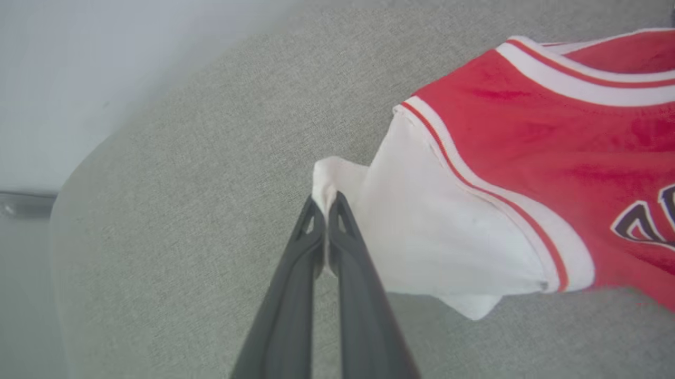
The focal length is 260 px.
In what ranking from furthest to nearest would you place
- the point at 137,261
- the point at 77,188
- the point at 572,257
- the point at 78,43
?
1. the point at 78,43
2. the point at 77,188
3. the point at 137,261
4. the point at 572,257

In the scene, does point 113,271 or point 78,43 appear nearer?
point 113,271

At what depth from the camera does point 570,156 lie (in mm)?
143

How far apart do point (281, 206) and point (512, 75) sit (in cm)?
18.1

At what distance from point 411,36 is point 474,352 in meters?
0.222

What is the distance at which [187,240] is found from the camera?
0.685 feet

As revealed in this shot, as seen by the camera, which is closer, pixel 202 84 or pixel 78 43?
pixel 202 84

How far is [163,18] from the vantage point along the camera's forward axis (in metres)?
0.351

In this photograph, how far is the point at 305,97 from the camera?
0.701ft

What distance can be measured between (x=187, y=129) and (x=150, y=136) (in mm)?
48

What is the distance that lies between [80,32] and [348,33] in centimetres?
36.3

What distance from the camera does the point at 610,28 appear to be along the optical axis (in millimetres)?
164

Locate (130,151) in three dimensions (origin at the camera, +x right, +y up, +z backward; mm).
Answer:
(-209, 29, -259)

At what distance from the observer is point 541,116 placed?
0.155 meters

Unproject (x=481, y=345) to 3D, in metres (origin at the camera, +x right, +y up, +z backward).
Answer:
(0.085, -0.097, -0.146)

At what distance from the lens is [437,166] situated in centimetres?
16.2

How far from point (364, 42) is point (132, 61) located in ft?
1.242

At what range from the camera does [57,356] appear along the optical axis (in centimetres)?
23.6

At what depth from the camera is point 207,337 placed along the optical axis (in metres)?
0.186

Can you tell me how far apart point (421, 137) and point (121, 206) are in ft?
0.907

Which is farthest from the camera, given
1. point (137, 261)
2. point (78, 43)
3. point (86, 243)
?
point (78, 43)

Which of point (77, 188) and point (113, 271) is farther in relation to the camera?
point (77, 188)

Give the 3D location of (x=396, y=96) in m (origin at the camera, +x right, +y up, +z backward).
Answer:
(0.045, 0.062, -0.191)
